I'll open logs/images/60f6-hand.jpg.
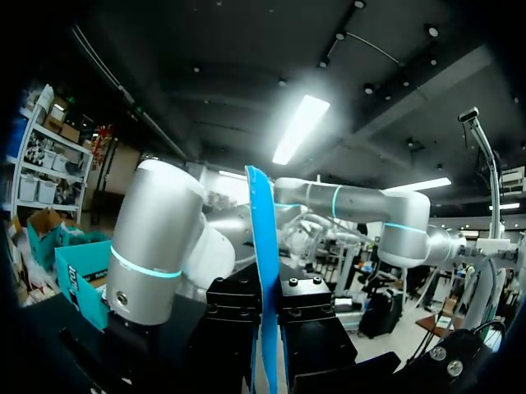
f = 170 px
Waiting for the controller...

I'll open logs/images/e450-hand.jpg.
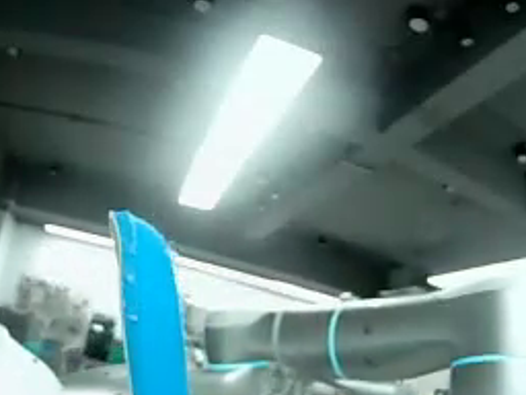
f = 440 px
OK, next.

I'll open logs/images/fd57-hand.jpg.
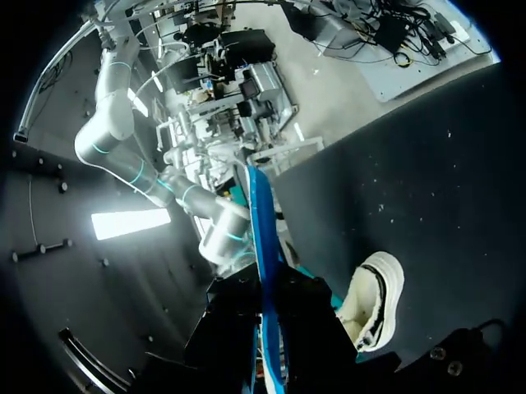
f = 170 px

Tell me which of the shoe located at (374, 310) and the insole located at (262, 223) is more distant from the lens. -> The shoe.
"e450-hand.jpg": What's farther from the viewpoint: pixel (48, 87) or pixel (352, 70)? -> Pixel (48, 87).
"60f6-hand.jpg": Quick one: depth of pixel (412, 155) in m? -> About 2.30 m.
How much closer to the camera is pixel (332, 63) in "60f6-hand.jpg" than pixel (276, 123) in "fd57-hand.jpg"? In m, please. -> 0.77 m.
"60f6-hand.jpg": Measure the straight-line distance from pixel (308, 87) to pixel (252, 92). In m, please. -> About 0.82 m.
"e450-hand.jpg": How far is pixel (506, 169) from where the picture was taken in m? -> About 2.91 m.
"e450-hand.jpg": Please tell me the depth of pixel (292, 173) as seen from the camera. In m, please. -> About 3.34 m.
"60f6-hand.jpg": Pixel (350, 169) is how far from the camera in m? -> About 3.43 m.
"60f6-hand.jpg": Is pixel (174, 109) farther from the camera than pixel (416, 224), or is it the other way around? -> Pixel (174, 109).
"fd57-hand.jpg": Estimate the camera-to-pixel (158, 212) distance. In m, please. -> About 2.77 m.
